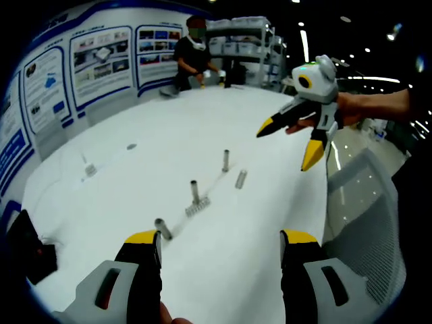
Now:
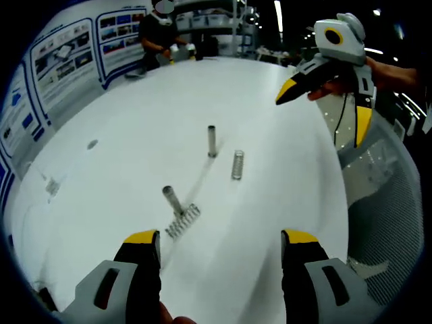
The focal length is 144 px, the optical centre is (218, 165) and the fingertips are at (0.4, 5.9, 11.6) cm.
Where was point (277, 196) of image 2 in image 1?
[264, 203]
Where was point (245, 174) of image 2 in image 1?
[245, 185]
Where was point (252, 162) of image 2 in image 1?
[252, 178]
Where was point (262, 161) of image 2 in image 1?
[260, 179]
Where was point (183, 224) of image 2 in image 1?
[197, 208]
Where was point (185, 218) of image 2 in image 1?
[199, 205]
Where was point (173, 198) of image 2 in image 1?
[195, 189]
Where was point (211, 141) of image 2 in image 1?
[225, 160]
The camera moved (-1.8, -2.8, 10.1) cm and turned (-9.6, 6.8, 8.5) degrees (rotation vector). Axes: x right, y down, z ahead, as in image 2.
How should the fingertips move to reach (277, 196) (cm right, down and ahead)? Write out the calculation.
Same point in image 1: (264, 203)
Lens distortion: small
Without the rotation = (264, 203) rotated by (9.6, -6.8, -8.5) degrees = (248, 172)
Parallax in x = 248 − 277 = -29 px
Pixels from centre = 248 − 218 = 30 px
Depth = (focal length × move right − pixels from centre × move ahead) / parallax = (144 × (-1.8) − 30 × 10.1) / (-29) = (-259.2 − 303) / (-29) = -562.2 / (-29) = 19.4 cm
Right of the camera ≈ 8.6 cm
Down from the camera ≈ 4.5 cm
From the fingertips = (right, down, depth) − fingertips = (8.6, 4.5, 19.4) − (0.4, 5.9, 11.6) = (8.2, -1.4, 7.8) cm
Would the fingertips close on that exact spot? no
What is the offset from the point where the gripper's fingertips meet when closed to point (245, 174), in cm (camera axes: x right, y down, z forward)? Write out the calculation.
Same point in image 1: (245, 185)
Lens distortion: small
Without the rotation = (245, 185) rotated by (9.6, -6.8, -8.5) degrees = (228, 158)
Parallax in x = 228 − 245 = -17 px
Pixels from centre = 228 − 218 = 10 px
Depth = (focal length × move right − pixels from centre × move ahead) / parallax = (144 × (-1.8) − 10 × 10.1) / (-17) = (-259.2 − 101) / (-17) = -360.2 / (-17) = 21.2 cm
Right of the camera = (x − centre x) × depth / focal length = (245 − 218) × 21.2 / 144 = 4.0 cm
Down from the camera = (y − centre y) × depth / focal length = (174 − 165) × 21.2 / 144 = 1.3 cm
From the fingertips = (right, down, depth) − fingertips = (4.0, 1.3, 21.2) − (0.4, 5.9, 11.6) = (3.6, -4.6, 9.6) cm
Would the fingertips close on that exact spot? no
